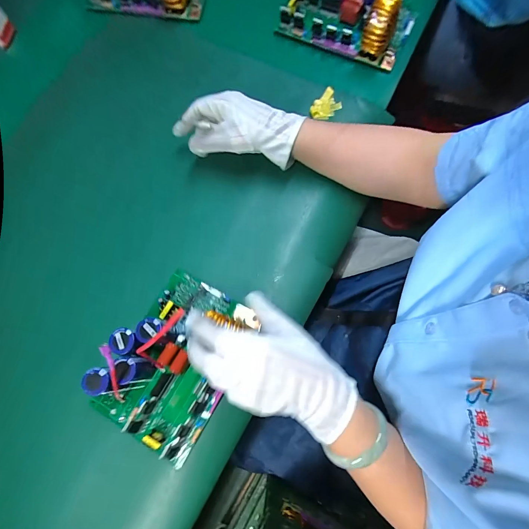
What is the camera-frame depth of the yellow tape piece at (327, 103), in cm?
44.2
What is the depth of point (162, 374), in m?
0.30
